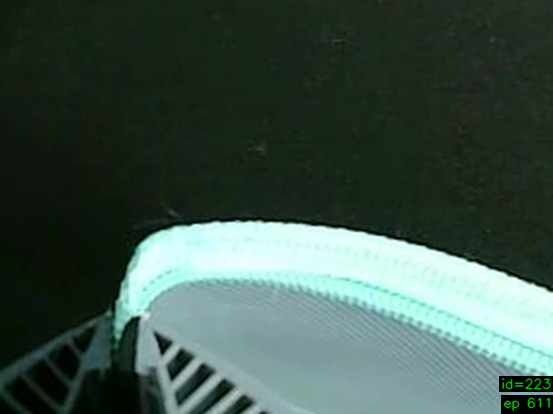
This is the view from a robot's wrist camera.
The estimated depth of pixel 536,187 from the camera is 0.353 m.
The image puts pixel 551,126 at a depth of 0.361 m.
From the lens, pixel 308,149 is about 0.332 m away.
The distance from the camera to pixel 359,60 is 0.347 m.
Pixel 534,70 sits 0.365 m from the camera.
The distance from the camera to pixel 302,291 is 0.165 m.
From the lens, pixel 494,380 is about 0.172 m away.
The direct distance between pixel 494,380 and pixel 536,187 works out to 0.194 m.
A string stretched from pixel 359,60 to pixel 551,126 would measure 0.079 m.
